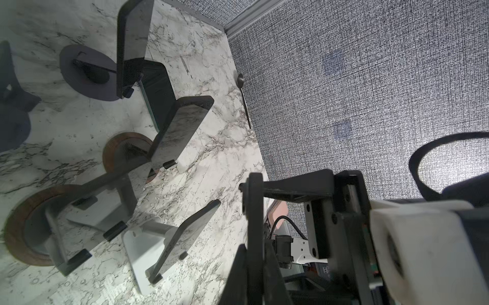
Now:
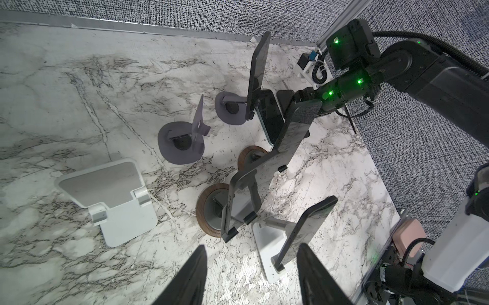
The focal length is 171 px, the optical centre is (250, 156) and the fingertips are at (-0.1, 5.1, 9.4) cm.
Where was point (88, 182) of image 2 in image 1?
out of view
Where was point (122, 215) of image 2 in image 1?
out of view
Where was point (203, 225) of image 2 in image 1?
[21, 254]
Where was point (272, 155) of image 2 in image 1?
[148, 161]
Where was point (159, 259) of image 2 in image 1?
out of view
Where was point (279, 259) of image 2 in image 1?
[155, 271]
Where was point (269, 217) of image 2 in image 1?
[148, 222]
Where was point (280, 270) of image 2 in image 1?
[155, 282]
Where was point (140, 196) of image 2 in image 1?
out of view
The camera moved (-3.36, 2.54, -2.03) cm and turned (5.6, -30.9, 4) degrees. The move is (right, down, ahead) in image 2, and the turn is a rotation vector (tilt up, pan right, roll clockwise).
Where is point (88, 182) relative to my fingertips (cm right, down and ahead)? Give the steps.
Match in image 1: out of view, so can't triangulate
Depth ≈ 17.2 cm
Right of the camera ≈ -16.4 cm
Down from the camera ≈ 2.4 cm
From the fingertips = (right, down, depth) − fingertips = (-16.4, 2.4, 17.2) − (-0.1, 5.1, 9.4) = (-16.3, -2.7, 7.8) cm
If I closed now, would that point be between the fingertips? no
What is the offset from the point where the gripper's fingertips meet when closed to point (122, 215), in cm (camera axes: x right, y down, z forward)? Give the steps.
Match in image 1: out of view, so can't triangulate
Depth ≈ 24.7 cm
Right of the camera ≈ -18.7 cm
Down from the camera ≈ 8.0 cm
From the fingertips = (right, down, depth) − fingertips = (-18.7, 8.0, 24.7) − (-0.1, 5.1, 9.4) = (-18.6, 2.9, 15.3) cm
If I closed now, would that point be between the fingertips? no
